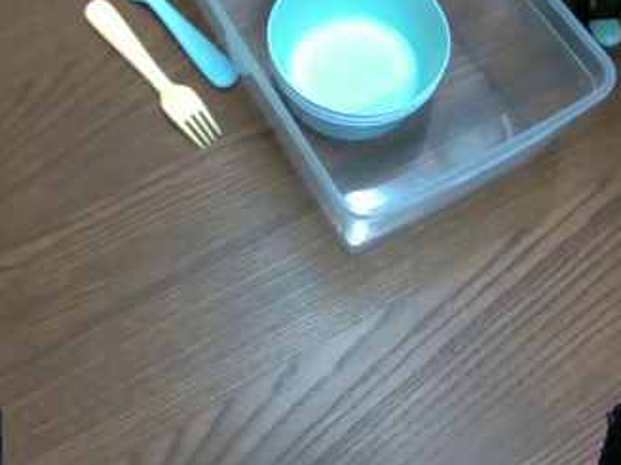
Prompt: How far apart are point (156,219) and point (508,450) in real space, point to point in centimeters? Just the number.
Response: 27.1

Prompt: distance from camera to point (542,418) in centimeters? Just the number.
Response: 38.6

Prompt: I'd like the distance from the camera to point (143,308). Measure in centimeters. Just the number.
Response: 40.9

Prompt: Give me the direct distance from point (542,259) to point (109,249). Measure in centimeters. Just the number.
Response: 29.4

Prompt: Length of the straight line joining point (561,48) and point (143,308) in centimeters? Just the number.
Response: 31.3

